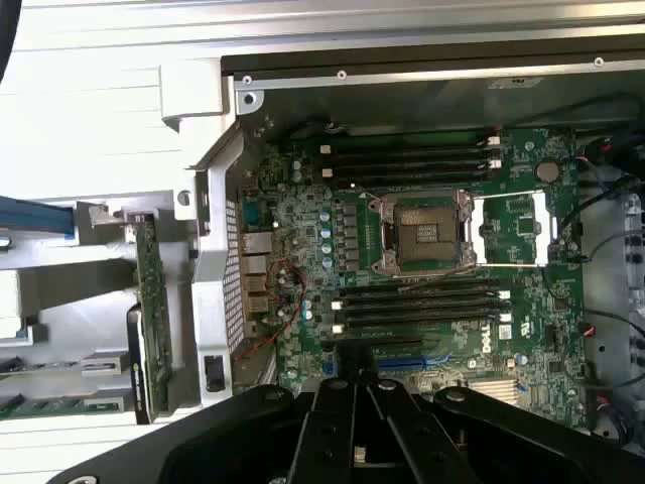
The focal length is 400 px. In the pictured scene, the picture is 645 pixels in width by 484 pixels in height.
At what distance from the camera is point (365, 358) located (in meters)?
0.139

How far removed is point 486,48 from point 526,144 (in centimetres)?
18.4

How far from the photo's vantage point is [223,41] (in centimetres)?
37.8

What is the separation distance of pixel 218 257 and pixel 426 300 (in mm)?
212

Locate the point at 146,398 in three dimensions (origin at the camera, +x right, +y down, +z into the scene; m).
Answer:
(-0.134, 0.116, 0.300)

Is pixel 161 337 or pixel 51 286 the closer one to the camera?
pixel 51 286

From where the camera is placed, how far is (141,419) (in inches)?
11.85

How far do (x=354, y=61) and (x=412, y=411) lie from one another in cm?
18.1

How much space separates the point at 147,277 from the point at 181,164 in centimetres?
13.1

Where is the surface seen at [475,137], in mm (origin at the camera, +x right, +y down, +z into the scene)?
(137, -98, 355)

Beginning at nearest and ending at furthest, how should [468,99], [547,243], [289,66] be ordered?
[289,66]
[468,99]
[547,243]

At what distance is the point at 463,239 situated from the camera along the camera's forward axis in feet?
1.176

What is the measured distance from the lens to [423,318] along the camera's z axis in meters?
0.361

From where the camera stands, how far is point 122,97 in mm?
377

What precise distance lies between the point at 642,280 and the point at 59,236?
538 mm

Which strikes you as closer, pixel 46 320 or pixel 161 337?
pixel 161 337

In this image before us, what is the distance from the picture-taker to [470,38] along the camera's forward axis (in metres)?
0.379

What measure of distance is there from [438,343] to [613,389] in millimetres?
173

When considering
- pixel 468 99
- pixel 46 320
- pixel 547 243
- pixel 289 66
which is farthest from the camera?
pixel 46 320

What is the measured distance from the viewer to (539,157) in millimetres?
363

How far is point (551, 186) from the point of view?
1.186 ft

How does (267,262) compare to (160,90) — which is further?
(267,262)

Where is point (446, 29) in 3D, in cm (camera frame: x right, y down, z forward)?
(12.0, -20.9, 37.9)
